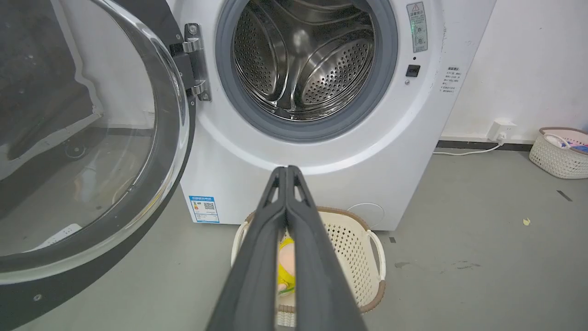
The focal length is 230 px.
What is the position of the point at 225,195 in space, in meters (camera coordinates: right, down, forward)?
(-0.172, 0.092, 0.593)

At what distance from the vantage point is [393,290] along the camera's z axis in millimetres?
552

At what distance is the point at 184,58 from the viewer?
1.242 feet

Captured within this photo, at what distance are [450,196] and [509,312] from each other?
0.406 m

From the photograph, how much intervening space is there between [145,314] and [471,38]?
85.9 centimetres

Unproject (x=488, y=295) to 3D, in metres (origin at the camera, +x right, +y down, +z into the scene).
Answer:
(0.502, 0.341, 0.536)

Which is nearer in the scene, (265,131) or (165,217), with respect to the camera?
(265,131)

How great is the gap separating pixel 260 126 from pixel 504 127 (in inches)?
46.11

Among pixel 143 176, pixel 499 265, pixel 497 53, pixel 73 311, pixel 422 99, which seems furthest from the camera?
pixel 497 53

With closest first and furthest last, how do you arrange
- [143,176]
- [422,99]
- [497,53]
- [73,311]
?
[143,176]
[422,99]
[73,311]
[497,53]

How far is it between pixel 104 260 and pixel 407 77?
0.594 metres

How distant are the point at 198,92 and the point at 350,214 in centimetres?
43.3

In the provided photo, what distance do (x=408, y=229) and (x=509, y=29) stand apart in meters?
0.859

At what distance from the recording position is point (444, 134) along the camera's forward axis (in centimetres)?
105.2

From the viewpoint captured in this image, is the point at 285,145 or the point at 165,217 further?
the point at 165,217

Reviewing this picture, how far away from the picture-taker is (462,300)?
1.735 feet

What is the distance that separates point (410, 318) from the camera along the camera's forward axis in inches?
19.64

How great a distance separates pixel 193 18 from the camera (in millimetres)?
382

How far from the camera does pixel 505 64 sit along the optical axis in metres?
0.867

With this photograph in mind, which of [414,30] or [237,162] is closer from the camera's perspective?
[414,30]

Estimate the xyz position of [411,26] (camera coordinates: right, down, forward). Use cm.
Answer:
(20.8, -23.0, 37.3)

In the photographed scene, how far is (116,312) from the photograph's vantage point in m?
0.498

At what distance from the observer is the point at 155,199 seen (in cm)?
29.5
